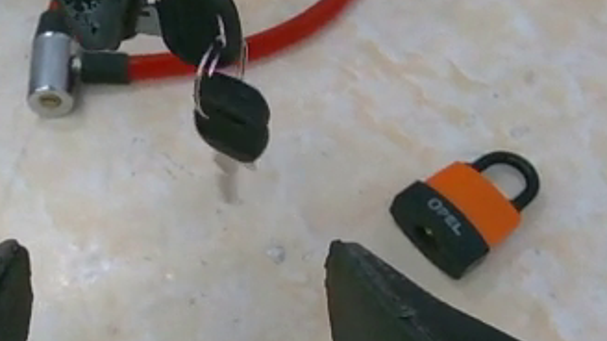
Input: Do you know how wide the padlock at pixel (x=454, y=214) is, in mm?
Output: That'd be about 41 mm.
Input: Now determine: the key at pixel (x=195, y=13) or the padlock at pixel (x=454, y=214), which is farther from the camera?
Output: That's the padlock.
